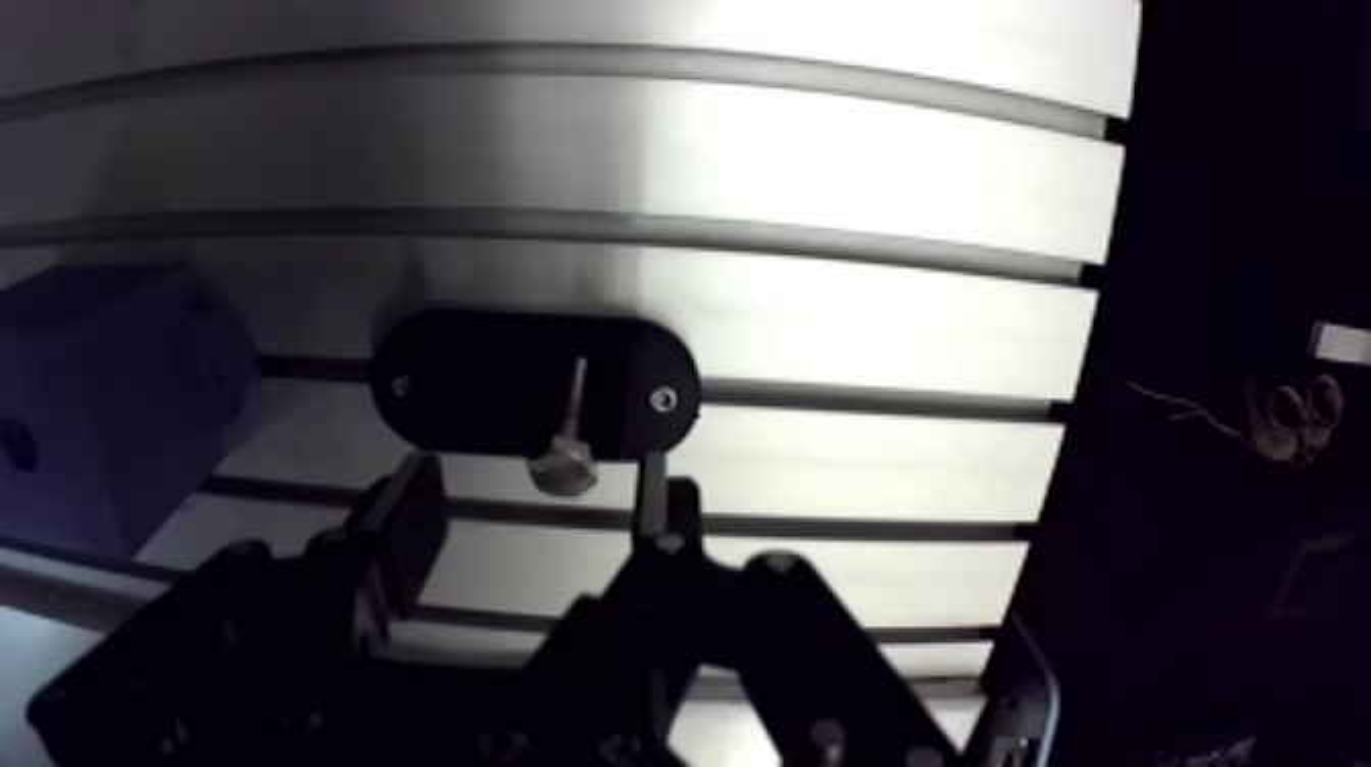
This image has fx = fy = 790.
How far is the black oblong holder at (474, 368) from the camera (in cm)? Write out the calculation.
Actual size ~ 10.3 cm
Edge pixels: (369, 376), (699, 393)
Size in pixels = sqrt((699 - 369)**2 + (393 - 376)**2) = 330 px
Distance = focal length * actual size / size in pixels = 790 * 10.3 / 330 = 24.7 cm
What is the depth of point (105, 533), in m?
0.186
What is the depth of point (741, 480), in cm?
25.9
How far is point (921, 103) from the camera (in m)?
0.216
